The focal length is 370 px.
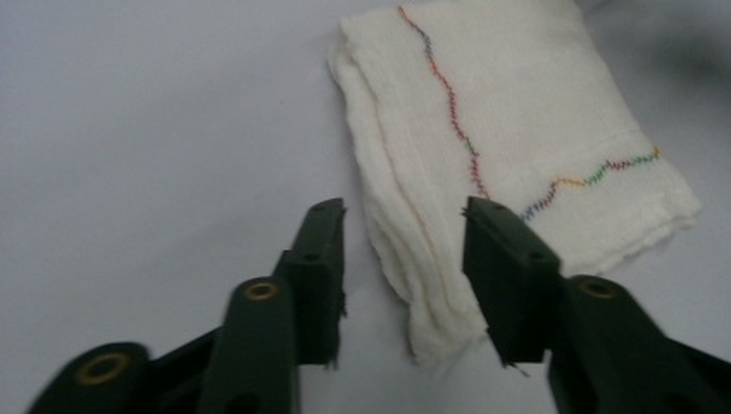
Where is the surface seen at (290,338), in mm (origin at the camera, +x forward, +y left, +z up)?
(55, 11, -19)

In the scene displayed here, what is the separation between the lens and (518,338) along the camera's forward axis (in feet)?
0.246

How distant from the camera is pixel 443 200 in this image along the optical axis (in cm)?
14.4

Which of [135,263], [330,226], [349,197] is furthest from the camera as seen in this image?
[349,197]

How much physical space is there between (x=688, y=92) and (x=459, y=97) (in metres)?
0.149

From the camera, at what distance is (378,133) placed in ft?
0.497

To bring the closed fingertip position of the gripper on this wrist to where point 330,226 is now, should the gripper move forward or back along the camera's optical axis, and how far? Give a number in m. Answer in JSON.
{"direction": "back", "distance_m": 0.028}

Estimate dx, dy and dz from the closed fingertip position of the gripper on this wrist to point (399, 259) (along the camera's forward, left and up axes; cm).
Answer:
(2.3, -0.2, -1.3)

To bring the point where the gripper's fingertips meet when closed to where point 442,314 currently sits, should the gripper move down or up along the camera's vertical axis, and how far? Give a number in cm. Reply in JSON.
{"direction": "down", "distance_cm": 3.1}

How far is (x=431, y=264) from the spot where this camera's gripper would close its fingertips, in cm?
2.8

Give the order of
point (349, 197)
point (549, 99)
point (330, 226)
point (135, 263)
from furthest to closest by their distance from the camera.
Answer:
point (549, 99)
point (349, 197)
point (135, 263)
point (330, 226)

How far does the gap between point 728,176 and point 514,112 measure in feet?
0.394

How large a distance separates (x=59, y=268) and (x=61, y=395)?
9.0 centimetres

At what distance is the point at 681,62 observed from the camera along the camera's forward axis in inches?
8.57

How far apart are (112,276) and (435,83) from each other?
5.57 inches

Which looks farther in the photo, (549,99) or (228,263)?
(549,99)

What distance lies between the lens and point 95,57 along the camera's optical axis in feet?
0.496

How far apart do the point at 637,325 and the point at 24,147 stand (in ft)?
0.601

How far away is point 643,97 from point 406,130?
0.475 feet

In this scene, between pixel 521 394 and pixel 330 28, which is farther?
pixel 330 28

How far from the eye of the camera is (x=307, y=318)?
0.070 m

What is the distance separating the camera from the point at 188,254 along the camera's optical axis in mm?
126

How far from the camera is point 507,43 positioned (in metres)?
0.178

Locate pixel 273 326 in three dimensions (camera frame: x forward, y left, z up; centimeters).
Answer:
(5.7, 1.4, -1.8)

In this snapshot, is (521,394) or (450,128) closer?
(521,394)

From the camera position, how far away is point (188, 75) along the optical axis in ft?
0.511

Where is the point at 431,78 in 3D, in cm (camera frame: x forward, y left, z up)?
(16.2, -3.0, 5.6)
